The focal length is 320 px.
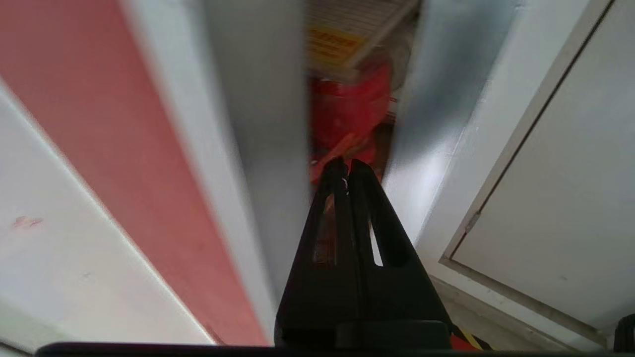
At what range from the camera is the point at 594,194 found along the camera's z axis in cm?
87.7

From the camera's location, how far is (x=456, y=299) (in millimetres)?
1445

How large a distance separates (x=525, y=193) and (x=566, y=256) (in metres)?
0.308

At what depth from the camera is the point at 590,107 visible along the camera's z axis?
746mm

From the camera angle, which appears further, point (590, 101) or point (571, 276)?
point (571, 276)

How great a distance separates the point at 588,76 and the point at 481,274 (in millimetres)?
895

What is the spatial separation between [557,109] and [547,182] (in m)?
0.239

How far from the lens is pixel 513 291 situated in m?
1.317

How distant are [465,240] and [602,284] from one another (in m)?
0.426

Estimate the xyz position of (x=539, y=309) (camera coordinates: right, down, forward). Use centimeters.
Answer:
(87.8, 50.6, 127.6)

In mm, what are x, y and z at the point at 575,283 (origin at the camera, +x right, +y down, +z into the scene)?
(906, 355, 1128)

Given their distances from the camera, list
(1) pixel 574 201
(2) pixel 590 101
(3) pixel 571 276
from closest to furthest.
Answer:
(2) pixel 590 101 < (1) pixel 574 201 < (3) pixel 571 276

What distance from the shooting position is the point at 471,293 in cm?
137.6

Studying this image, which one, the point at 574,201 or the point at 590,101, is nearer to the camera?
the point at 590,101

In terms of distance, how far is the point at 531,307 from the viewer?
128.0cm

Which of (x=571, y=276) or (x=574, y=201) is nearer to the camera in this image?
(x=574, y=201)

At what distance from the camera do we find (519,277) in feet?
4.105

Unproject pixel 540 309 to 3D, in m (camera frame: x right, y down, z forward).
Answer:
(0.884, 0.504, 1.276)

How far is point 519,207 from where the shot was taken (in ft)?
3.402

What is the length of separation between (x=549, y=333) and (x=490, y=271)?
0.336 metres

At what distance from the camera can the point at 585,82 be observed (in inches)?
28.46

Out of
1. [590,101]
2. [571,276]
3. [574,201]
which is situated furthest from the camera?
[571,276]

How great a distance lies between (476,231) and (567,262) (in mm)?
297
